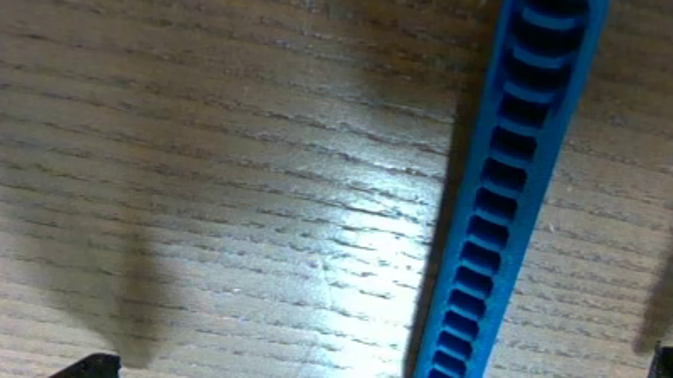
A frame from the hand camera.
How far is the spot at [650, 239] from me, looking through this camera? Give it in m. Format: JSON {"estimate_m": 0.083}
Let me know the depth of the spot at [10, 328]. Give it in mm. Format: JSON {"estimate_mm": 102}
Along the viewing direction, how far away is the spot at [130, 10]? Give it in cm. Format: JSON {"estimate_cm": 7.0}
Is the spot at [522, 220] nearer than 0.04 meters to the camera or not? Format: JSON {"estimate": false}
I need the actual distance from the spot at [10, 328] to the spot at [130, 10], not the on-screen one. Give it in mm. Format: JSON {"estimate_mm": 66}
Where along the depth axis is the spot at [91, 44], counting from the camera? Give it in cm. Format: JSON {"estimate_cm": 7.3}
